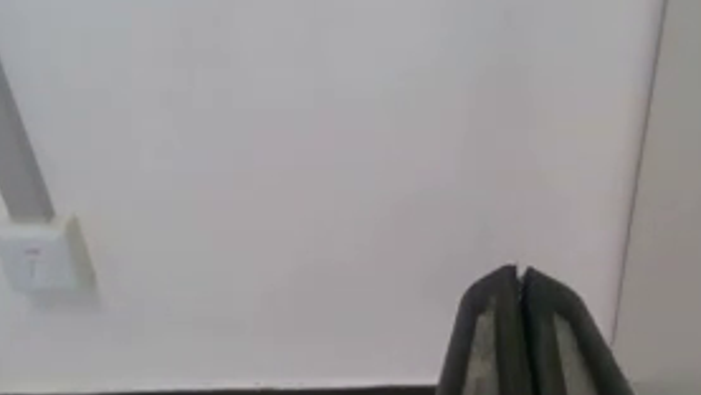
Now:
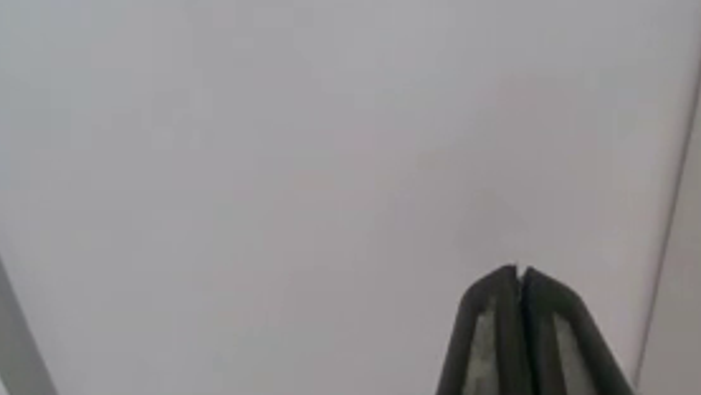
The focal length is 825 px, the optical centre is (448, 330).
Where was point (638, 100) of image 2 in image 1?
out of view
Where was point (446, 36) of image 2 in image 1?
out of view
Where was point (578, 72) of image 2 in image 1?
out of view
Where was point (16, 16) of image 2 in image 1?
out of view
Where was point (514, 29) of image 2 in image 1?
out of view
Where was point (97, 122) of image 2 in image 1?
out of view
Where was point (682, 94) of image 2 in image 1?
out of view
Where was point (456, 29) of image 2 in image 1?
out of view
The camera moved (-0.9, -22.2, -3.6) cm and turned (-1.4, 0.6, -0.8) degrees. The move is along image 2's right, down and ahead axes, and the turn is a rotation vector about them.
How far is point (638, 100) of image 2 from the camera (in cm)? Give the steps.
Same point in image 1: out of view, so can't triangulate
Depth by eye ~ 56.9 cm
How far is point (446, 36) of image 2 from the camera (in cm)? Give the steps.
Same point in image 1: out of view, so can't triangulate
Depth by eye ~ 53.7 cm
